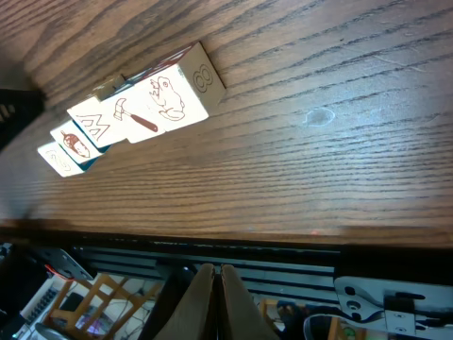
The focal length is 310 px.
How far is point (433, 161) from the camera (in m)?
0.16
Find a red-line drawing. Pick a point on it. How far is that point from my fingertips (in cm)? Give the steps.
Where the fingertips would meet: pixel (215, 281), depth ≈ 9.5 cm
Red-line drawing: pixel (167, 98), depth ≈ 15.3 cm
Ahead = object depth - fingertip depth = 15.3 - 9.5 = 5.8 cm
Right of the fingertips ≈ -2.4 cm
Down from the fingertips ≈ -7.0 cm
Distance = sqrt(ahead^2 + right^2 + down^2) = sqrt(5.8^2 + (-2.4)^2 + (-7.0)^2) = 9.4 cm
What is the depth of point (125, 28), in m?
0.17
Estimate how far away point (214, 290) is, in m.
0.08
